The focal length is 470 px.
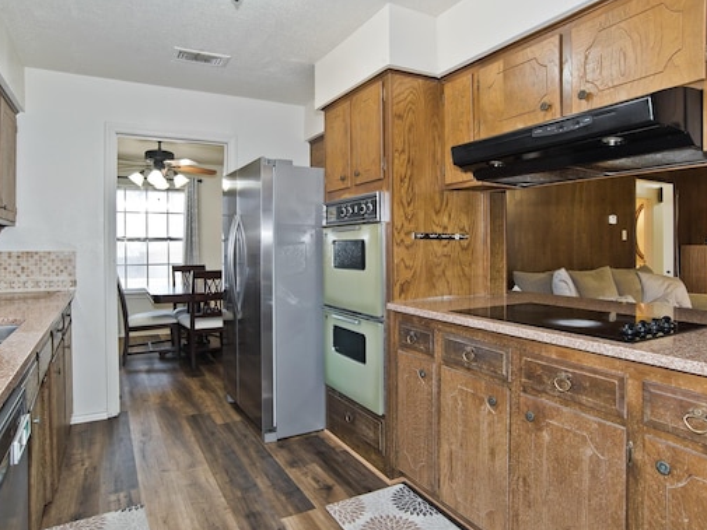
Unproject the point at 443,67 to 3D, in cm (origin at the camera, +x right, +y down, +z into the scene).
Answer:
(48, -106, 252)

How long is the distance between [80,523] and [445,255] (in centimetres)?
219

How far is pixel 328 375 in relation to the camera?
3029 mm

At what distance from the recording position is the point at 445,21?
2.49 meters

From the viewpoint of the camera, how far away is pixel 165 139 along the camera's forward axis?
11.7 ft

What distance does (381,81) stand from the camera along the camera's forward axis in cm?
253

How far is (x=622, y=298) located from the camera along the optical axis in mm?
3796

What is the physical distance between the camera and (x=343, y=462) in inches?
105

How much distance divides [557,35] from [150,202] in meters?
5.68

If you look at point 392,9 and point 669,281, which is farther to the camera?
point 669,281

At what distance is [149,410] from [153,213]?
142 inches

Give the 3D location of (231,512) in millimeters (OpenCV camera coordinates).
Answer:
(-564, 1143, 2159)

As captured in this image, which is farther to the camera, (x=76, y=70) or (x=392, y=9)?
(x=76, y=70)

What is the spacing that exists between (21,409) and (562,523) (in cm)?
168

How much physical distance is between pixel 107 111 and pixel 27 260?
120cm

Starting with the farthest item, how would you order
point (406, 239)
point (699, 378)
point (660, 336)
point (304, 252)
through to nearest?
point (304, 252), point (406, 239), point (660, 336), point (699, 378)

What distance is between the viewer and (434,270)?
8.59ft

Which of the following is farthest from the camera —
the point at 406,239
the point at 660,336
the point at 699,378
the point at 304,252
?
the point at 304,252

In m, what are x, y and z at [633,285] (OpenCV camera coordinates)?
(2.26, 0.17, 3.87)

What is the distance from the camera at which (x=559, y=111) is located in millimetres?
1971

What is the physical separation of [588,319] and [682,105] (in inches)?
32.9

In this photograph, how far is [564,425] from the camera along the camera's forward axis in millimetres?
1559
